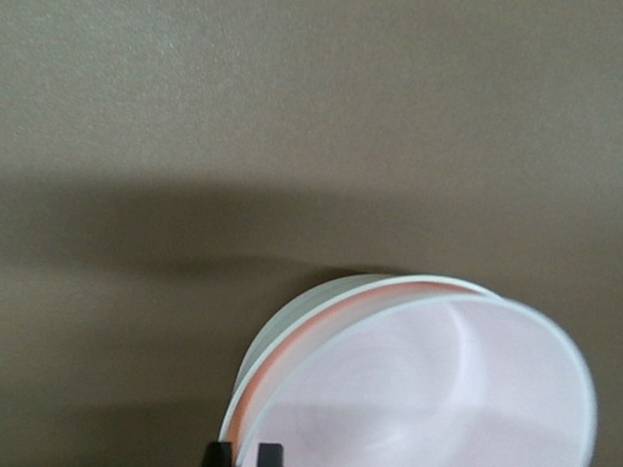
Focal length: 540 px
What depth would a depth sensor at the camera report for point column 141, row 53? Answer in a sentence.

The depth of point column 141, row 53 is 17.1 centimeters.

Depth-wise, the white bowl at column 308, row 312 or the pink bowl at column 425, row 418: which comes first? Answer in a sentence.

Checking the white bowl at column 308, row 312 against the pink bowl at column 425, row 418, the one with less depth is the white bowl.

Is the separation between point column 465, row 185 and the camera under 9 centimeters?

no

